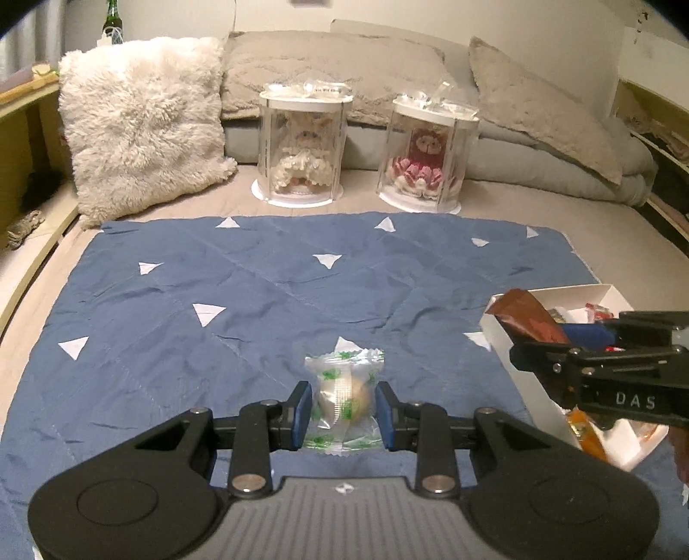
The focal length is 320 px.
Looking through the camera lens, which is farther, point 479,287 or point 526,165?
point 526,165

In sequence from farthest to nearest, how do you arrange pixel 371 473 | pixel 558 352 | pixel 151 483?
pixel 371 473, pixel 558 352, pixel 151 483

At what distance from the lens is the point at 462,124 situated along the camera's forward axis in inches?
19.79

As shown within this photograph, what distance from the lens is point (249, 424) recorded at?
0.293 feet

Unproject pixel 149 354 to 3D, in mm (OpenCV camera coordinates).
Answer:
(-210, 42, 300)

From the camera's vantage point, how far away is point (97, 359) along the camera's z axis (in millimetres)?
275

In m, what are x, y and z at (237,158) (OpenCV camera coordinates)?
(-0.259, -0.383, 0.687)

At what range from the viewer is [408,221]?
1.786 ft

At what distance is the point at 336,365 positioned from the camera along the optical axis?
0.498ft

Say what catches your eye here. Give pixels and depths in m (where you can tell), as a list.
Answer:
- white box [497, 329]
- blue quilted cloth [259, 293]: 0.396 m
- fluffy white pillow [142, 121]: 0.403 m
- brown packet [528, 317]: 0.186 m

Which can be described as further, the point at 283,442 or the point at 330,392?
the point at 330,392

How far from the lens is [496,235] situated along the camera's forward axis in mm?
553

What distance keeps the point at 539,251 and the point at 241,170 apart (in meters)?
0.687

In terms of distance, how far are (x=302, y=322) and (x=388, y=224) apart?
261 mm

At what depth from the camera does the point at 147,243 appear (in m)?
0.420

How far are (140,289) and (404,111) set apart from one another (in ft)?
1.786

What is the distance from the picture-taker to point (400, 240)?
1.664 ft

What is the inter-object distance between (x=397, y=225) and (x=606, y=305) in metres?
0.430
